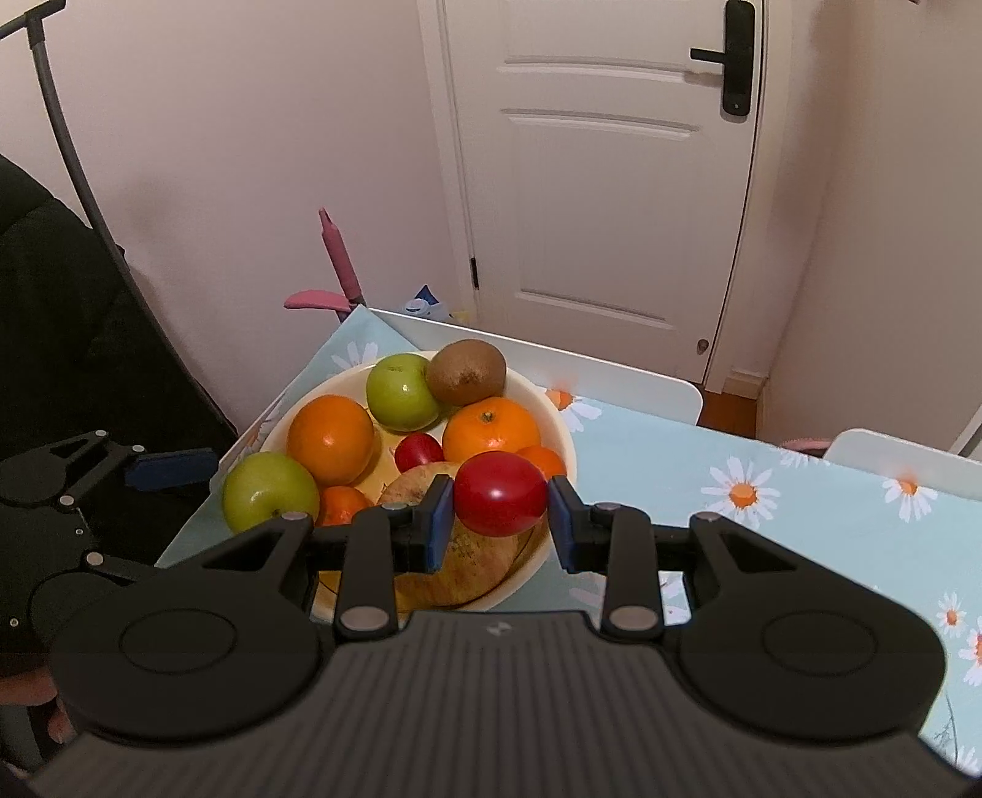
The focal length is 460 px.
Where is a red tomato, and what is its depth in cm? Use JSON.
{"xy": [499, 491], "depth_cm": 13.0}
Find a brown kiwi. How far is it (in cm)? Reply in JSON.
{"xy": [468, 369], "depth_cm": 25.5}
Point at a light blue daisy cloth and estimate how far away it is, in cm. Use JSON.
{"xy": [755, 486], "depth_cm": 26.0}
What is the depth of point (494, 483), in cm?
13.1
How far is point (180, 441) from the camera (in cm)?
48.4
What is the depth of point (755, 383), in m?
1.234
